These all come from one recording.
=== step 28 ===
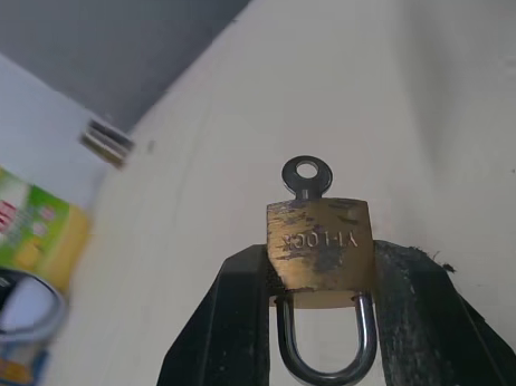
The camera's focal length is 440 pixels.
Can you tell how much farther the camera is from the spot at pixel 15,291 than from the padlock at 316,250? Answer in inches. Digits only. 16.8
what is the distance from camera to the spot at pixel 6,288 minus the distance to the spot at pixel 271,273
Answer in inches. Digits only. 16.7
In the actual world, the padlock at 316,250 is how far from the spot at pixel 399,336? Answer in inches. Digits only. 1.0
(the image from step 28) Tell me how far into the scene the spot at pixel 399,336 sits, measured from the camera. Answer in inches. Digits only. 2.9
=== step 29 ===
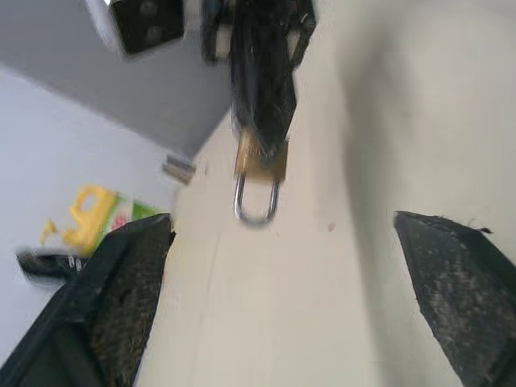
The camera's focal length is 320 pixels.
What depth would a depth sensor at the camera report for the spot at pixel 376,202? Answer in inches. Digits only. 7.7
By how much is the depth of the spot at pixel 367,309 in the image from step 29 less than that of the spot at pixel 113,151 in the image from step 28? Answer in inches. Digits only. 22.2
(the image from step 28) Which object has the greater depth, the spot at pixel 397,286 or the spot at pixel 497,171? spot at pixel 497,171
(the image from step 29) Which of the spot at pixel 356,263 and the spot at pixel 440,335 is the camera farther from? spot at pixel 356,263
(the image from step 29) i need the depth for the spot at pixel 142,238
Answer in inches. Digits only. 3.0
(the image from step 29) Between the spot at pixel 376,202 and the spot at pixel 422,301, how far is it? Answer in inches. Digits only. 4.6
